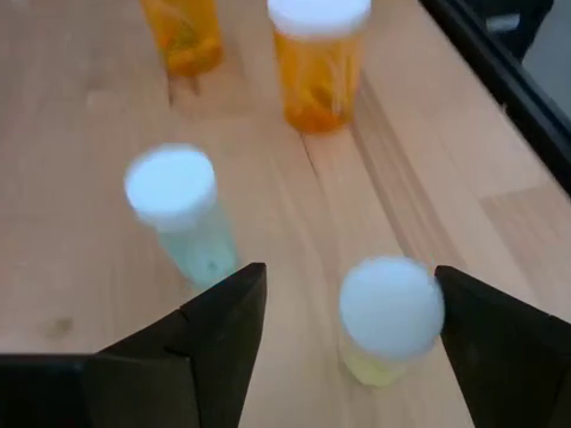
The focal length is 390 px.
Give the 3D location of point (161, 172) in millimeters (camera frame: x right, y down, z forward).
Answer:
(-38, -13, 121)

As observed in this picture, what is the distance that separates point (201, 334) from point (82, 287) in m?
0.122

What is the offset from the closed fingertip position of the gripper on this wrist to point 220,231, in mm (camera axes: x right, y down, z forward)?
(-41, -14, 29)

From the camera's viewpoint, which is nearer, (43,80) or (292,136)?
(292,136)

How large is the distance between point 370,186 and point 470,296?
4.43 inches

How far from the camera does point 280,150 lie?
0.205m

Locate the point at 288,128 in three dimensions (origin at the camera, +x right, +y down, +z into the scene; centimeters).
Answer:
(0.2, -4.7, 21.4)

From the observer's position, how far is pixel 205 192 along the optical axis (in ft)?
0.384

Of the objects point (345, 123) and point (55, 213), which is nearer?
point (55, 213)

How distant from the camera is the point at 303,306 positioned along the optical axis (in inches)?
6.17

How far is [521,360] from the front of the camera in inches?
2.48

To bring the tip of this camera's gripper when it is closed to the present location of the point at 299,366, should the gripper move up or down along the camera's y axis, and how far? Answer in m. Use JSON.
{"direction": "down", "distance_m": 0.037}

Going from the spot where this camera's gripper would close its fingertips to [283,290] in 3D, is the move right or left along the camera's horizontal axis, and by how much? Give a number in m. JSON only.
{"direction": "left", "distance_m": 0.019}

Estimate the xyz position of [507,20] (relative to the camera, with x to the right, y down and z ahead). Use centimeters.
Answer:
(26.9, -23.4, 44.4)

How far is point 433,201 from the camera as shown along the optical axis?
18.2 centimetres

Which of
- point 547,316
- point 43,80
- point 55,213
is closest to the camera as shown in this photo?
point 547,316

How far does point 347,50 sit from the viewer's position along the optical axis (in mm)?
173

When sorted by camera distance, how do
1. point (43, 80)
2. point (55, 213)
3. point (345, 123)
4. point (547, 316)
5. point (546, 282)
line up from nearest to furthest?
point (547, 316) → point (546, 282) → point (55, 213) → point (345, 123) → point (43, 80)

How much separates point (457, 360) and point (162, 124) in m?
0.192

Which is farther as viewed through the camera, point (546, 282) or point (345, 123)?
point (345, 123)

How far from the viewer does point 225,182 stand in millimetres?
195

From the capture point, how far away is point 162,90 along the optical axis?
0.775 feet

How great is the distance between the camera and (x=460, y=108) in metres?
0.217

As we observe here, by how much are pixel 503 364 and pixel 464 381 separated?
0.74 inches

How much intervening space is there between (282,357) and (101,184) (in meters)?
0.125

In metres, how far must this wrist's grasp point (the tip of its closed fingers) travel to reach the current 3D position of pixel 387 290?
0.017

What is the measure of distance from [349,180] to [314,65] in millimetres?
56
